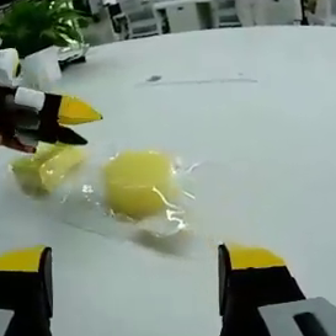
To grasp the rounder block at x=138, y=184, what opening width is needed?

7.8 cm

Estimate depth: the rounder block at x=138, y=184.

26.5 cm

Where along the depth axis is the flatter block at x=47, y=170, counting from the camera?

35.1 cm

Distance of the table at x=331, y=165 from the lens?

24.5 cm

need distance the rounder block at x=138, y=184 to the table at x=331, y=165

23.3 cm

